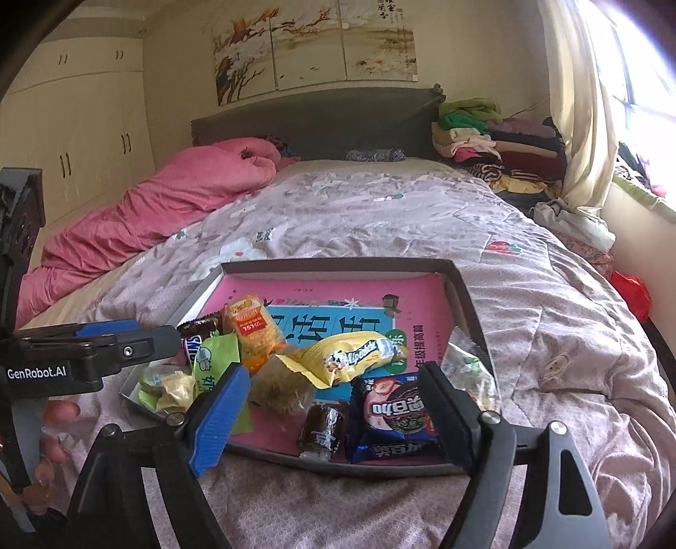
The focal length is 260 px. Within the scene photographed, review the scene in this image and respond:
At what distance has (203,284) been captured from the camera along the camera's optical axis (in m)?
0.298

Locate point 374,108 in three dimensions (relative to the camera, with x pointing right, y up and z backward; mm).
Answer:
(297, 1410, -1574)

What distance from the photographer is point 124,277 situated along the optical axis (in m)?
0.405

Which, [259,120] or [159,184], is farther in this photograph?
[259,120]

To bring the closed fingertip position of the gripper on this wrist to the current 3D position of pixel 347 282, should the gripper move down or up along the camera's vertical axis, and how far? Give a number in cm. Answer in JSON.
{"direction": "up", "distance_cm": 5.1}

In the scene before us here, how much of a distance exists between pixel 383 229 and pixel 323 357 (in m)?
0.375

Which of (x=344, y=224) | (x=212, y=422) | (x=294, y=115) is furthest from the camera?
(x=294, y=115)

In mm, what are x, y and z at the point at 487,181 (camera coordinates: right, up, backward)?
(875, 653, -1201)

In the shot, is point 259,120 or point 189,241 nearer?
point 189,241

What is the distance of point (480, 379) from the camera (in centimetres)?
12.8

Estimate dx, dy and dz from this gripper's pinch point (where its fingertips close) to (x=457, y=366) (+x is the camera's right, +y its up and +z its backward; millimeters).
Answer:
(68, -4, -2)

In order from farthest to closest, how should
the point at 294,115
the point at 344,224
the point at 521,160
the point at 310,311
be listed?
the point at 294,115
the point at 521,160
the point at 344,224
the point at 310,311

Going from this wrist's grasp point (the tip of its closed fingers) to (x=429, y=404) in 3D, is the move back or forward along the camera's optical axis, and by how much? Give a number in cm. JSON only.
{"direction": "back", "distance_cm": 4.0}

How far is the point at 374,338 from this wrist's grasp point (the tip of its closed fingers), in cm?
6.6

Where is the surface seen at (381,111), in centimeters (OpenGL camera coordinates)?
(34.7, 138.3, -157.5)

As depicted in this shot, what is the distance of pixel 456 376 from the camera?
129mm

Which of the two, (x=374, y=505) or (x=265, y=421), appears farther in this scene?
(x=265, y=421)

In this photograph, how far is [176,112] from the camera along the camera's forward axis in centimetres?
175.6

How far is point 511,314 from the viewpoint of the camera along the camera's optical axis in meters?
0.230

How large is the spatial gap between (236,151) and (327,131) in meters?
1.011

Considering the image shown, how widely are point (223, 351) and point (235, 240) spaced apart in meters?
0.337

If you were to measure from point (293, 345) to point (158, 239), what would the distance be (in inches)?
24.59

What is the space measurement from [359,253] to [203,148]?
66.4 centimetres

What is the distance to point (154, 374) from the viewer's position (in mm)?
159

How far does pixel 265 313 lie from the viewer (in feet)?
0.807

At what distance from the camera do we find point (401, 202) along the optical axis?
628 mm

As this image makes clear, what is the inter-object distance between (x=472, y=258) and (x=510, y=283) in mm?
78
